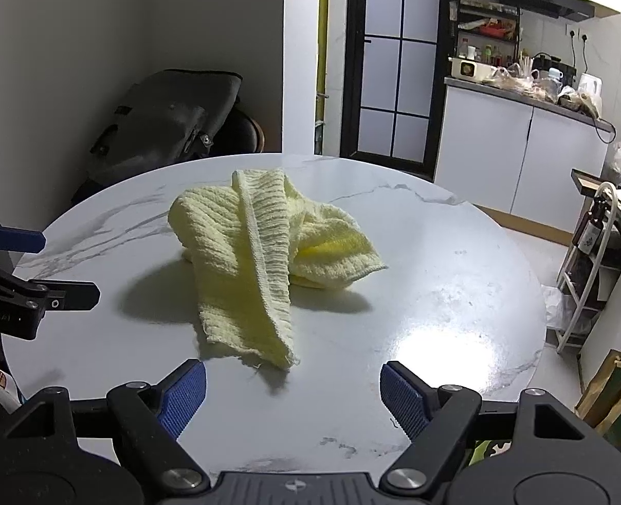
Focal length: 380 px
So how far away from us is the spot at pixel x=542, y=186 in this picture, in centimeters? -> 182.7 centimeters
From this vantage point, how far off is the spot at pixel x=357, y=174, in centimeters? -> 57.4 centimeters
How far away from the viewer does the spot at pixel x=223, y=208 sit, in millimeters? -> 319 millimeters
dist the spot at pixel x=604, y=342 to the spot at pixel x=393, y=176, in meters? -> 1.042 meters
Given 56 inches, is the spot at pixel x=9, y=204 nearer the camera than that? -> yes
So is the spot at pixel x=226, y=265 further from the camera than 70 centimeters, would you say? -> no
